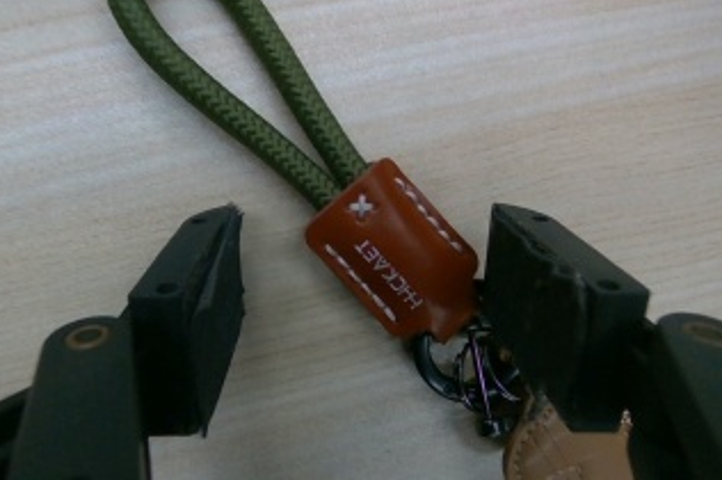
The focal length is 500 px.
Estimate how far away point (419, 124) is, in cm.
11.2
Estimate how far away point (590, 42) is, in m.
0.117
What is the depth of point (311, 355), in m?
0.110
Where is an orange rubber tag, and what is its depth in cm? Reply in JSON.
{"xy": [382, 236], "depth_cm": 10.0}
